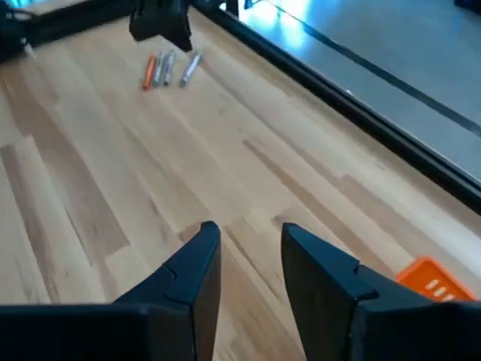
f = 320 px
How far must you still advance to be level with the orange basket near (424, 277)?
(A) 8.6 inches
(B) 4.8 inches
B
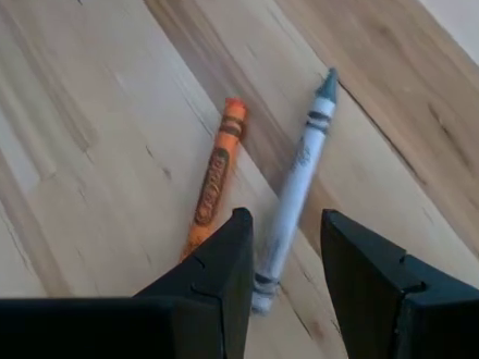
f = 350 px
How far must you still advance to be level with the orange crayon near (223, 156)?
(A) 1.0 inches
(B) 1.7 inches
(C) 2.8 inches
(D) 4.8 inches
A
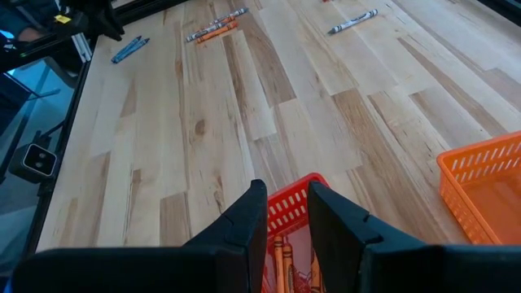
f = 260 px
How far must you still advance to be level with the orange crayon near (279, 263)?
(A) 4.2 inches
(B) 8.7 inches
A
